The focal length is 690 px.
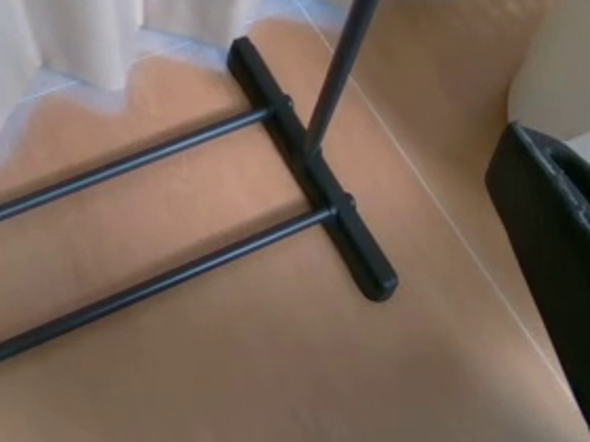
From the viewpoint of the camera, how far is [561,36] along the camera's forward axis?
831 mm

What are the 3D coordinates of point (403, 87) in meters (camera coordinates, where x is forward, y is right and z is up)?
(1.026, 0.154, 0.195)

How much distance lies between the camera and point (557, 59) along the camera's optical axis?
2.793 feet

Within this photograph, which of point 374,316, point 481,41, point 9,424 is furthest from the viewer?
point 481,41

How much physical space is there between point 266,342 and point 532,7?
2.303 feet

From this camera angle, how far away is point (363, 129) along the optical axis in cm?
98.2

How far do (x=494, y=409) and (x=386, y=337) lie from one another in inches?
5.50

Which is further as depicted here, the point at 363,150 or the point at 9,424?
the point at 363,150

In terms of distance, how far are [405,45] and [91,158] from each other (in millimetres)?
500

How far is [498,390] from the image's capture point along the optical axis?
84.9 centimetres

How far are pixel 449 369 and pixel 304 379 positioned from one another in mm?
172

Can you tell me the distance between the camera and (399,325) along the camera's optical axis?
0.86m

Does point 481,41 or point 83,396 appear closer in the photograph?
point 83,396

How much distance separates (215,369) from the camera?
803mm

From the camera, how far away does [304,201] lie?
915mm

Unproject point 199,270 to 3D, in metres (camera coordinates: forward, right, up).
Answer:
(0.835, -0.117, -0.059)

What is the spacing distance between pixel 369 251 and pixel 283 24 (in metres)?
0.40

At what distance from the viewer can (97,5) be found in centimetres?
74.8

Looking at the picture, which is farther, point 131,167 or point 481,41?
point 481,41

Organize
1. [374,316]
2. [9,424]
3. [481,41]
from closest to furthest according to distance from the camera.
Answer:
[9,424]
[374,316]
[481,41]

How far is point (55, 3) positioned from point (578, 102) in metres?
0.61

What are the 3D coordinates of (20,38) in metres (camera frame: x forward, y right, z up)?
(0.801, -0.336, 0.225)

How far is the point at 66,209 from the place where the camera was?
85.7 cm
